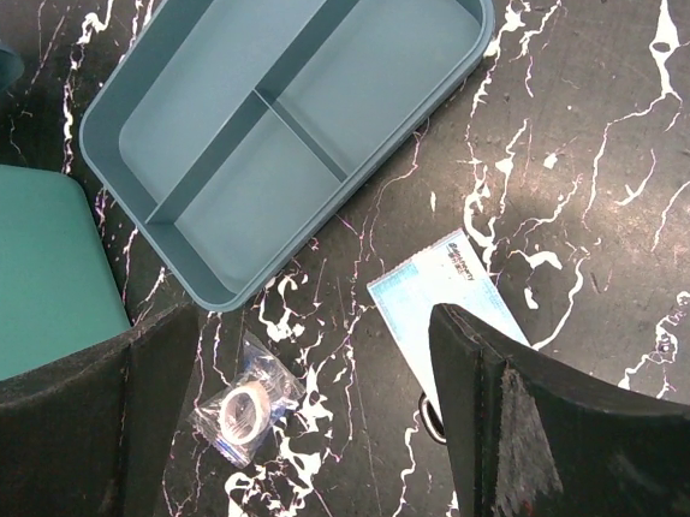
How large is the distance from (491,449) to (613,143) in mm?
182

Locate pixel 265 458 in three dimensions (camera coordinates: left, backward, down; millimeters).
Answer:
(50, -293, 125)

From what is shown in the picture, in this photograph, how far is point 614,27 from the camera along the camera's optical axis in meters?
0.22

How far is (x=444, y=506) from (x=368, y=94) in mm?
228

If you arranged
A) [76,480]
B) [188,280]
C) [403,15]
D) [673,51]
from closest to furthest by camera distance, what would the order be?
[76,480] → [673,51] → [403,15] → [188,280]

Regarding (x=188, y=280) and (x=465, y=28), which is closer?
(x=465, y=28)

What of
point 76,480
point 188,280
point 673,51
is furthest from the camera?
point 188,280

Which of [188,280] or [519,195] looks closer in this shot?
[519,195]

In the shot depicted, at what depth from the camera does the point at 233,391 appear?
11.07 inches

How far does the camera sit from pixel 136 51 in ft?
0.90

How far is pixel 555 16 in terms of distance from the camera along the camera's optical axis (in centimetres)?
22.4

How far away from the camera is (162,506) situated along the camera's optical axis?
0.32m

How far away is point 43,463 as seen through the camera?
0.219 feet

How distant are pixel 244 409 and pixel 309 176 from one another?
5.61 inches

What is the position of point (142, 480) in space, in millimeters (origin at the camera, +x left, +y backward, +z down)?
(44, -102, 49)

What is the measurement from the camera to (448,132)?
24.3 centimetres

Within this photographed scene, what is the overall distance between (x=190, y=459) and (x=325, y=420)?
0.346 feet

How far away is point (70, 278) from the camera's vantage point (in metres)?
0.28

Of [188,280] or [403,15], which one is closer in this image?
[403,15]

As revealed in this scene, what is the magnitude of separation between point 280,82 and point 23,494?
238 mm

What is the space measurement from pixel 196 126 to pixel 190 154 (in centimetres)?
1.7

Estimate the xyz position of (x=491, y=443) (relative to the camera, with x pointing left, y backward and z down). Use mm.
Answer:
(-29, -95, 37)

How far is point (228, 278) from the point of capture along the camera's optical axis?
290mm
